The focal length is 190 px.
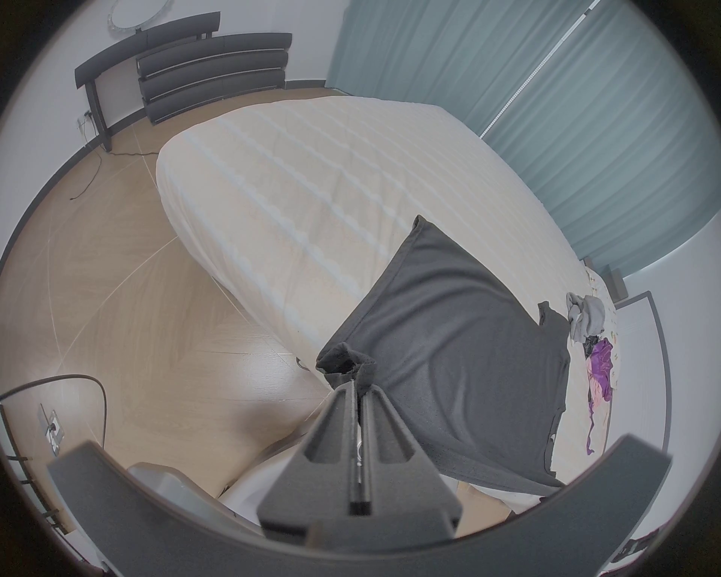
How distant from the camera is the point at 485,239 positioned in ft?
1.287

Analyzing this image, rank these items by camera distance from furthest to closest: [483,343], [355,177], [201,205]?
[355,177], [483,343], [201,205]

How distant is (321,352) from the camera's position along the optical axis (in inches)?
8.36

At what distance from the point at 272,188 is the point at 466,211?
414 mm

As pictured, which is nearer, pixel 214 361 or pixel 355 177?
pixel 355 177

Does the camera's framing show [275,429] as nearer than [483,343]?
No

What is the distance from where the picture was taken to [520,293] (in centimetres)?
37.4

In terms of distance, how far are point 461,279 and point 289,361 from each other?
523mm

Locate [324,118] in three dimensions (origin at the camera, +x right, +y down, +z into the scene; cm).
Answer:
(-8.5, -41.8, 37.9)

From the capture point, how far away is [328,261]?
0.245m

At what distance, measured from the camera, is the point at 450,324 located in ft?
0.862

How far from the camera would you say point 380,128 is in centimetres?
44.2

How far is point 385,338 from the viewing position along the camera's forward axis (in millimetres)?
226

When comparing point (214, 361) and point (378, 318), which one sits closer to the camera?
point (378, 318)

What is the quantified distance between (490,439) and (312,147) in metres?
0.587

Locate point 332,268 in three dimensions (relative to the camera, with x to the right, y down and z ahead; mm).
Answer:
(-34, -26, 243)

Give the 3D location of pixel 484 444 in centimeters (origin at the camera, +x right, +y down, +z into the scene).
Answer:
(17.7, 22.0, 19.8)

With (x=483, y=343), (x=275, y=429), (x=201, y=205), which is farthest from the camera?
(x=275, y=429)

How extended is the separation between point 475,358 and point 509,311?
151 millimetres

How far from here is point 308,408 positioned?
53.3 cm

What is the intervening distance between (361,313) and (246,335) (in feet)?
1.578

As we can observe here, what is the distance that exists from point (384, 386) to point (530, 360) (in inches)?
13.45

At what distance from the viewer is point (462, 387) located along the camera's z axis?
23.2 centimetres
